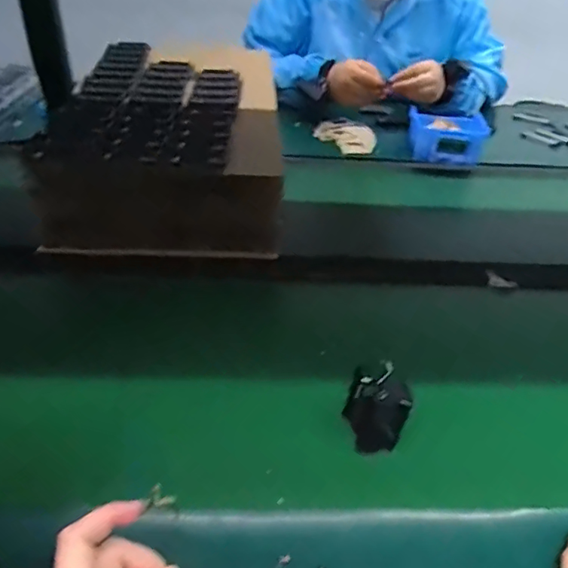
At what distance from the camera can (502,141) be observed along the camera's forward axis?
1.026 metres

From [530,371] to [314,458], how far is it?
0.989ft

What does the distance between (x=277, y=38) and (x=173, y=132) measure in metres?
0.593

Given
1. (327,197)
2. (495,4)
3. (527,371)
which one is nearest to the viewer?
(527,371)

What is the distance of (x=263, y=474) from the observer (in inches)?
22.49

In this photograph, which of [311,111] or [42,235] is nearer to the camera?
[42,235]

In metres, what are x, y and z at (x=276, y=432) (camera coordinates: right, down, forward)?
(-0.008, 0.161, 0.573)

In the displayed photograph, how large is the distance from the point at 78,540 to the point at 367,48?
44.15 inches

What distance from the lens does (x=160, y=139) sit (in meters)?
0.650

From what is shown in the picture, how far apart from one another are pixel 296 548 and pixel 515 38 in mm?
2281

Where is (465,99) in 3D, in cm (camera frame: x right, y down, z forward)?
(37.7, -38.5, 109.9)

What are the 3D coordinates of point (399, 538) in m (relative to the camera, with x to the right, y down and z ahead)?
(0.084, 0.184, 0.382)

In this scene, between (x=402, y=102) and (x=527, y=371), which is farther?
(x=402, y=102)

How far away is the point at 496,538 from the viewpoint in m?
0.387

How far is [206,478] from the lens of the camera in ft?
1.772

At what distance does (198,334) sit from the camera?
0.780 m

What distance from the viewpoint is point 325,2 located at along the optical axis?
1.123 m

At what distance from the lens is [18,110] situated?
107.8cm

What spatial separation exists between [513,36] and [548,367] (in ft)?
6.212

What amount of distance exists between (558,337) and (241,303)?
0.421 metres

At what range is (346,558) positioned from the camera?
1.230ft

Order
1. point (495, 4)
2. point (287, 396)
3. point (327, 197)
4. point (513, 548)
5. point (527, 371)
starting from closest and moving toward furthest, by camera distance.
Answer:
point (513, 548), point (287, 396), point (527, 371), point (327, 197), point (495, 4)

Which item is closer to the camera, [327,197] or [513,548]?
[513,548]
